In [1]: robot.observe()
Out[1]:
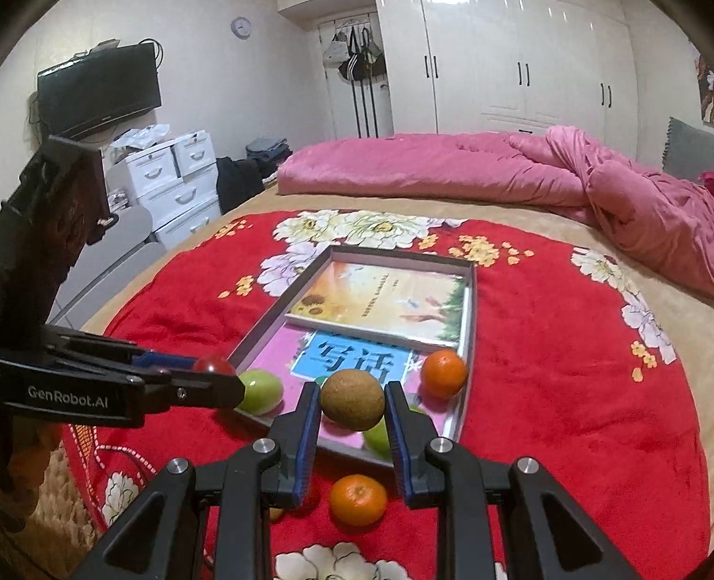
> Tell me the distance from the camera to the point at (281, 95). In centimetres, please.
235.6 centimeters
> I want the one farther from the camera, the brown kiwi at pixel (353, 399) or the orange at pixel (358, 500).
the orange
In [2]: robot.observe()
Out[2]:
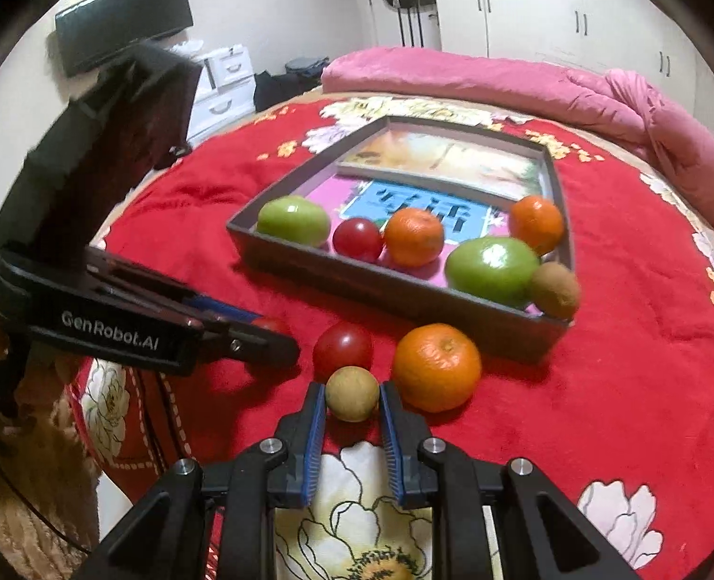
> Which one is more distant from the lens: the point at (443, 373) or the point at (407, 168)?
the point at (407, 168)
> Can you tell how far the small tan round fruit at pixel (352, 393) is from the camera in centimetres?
10.7 centimeters
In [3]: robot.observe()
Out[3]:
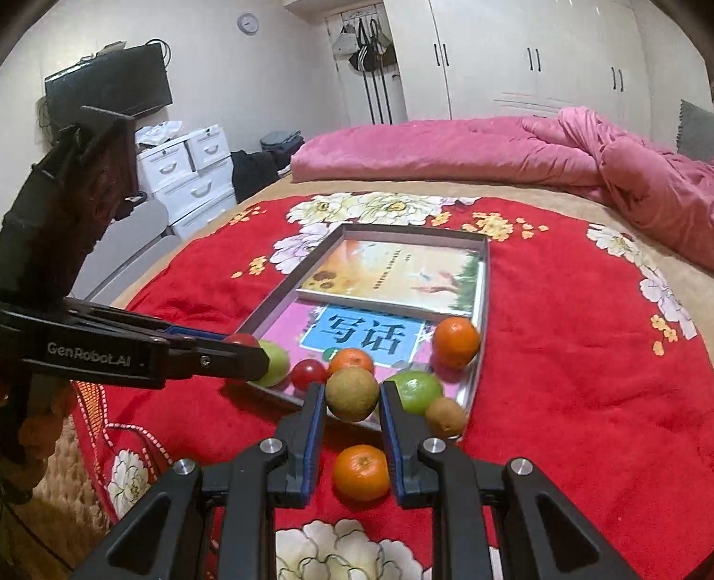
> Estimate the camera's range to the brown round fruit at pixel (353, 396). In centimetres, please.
10.7 centimeters
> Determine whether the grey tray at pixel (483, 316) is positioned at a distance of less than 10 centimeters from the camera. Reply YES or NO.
NO
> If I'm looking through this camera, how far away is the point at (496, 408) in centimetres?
19.5 centimeters
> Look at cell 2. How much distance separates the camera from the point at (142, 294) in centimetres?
8.5 centimeters
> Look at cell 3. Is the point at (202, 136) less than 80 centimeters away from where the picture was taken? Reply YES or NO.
NO
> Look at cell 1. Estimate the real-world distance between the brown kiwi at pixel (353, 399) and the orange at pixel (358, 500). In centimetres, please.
11.3 centimeters
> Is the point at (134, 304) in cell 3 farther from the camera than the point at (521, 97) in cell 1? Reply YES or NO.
NO
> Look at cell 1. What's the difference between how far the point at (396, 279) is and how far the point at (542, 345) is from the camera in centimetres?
12.8 centimeters
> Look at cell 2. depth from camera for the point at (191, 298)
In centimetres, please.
14.3 centimeters
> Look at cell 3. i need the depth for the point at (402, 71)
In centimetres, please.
204.6 centimeters
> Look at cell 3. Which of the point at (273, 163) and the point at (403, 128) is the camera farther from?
the point at (273, 163)
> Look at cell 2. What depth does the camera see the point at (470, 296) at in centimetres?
12.5 centimeters
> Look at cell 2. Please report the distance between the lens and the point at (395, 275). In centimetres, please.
13.9 centimeters
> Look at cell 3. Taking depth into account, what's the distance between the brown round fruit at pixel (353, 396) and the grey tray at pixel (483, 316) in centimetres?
19.0 centimeters
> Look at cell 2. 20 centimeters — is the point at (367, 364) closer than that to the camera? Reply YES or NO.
YES
